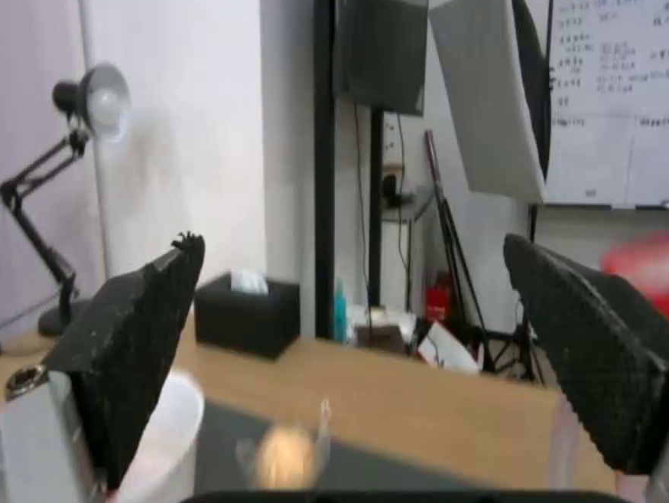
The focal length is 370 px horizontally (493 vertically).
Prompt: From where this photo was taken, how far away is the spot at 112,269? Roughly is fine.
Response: 1.06 m

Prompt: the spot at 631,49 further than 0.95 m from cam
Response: yes

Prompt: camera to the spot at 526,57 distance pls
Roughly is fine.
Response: 1.44 m

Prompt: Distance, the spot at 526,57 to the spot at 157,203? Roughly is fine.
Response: 1.38 m

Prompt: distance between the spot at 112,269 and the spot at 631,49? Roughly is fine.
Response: 2.71 m

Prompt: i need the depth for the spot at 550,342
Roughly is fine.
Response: 0.10 m

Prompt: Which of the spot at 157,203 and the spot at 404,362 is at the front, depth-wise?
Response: the spot at 404,362

